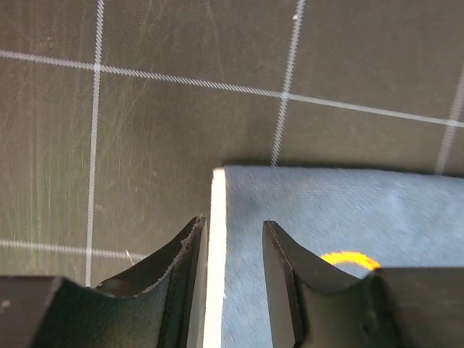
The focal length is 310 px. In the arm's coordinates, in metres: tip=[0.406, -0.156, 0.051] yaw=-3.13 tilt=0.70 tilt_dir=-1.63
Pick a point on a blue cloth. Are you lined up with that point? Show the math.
Blue cloth: at (412, 220)
Where the gripper would land if it went straight down: (231, 209)
Error right in the image ≈ 0.112 m
Error up in the image ≈ -0.008 m
Image right, in the arm's axes = (cos(yaw), sin(yaw)) = (cos(-3.13), sin(-3.13)) = (-1.000, -0.012)
Image up, in the arm's axes = (-sin(yaw), cos(yaw)) = (0.012, -1.000)
Move = error right × image right + error up × image up = 0.112 × (-1.000, -0.012) + (-0.008) × (0.012, -1.000) = (-0.112, 0.007) m
Goal = tip + move = (0.406, -0.156) + (-0.112, 0.007) = (0.294, -0.149) m
Distance to move = √((-0.112)² + 0.007²) = 0.112 m
Lined up (within 0.02 m)? 0.112 ≥ 0.02, so no
